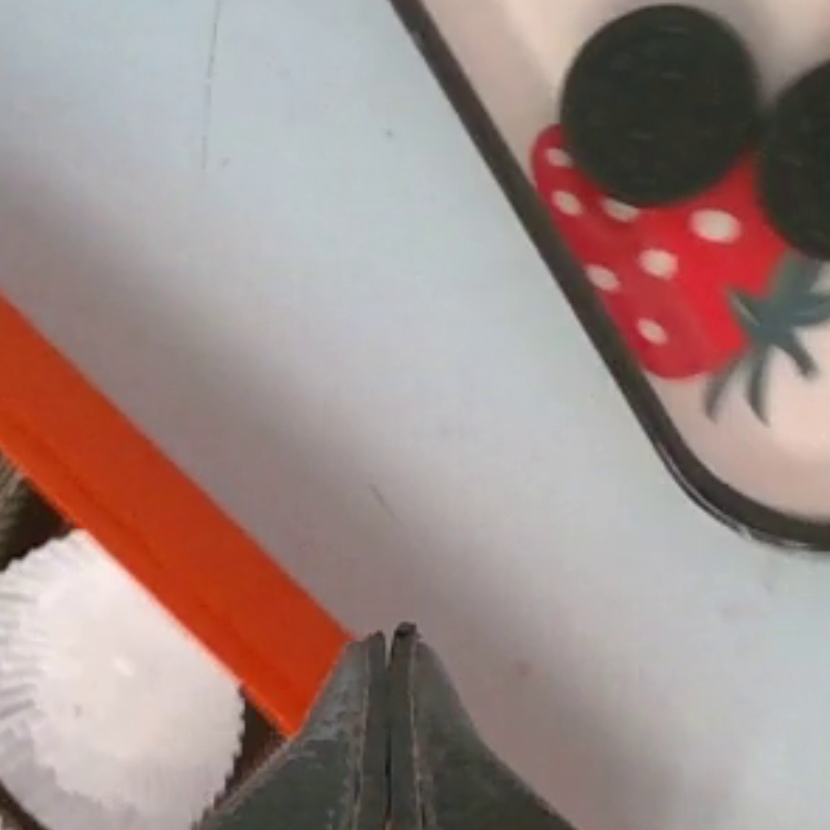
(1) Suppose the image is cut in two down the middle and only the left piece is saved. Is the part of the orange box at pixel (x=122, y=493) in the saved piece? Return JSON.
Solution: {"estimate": "yes"}
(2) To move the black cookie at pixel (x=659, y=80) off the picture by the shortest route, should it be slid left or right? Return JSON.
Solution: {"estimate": "right"}
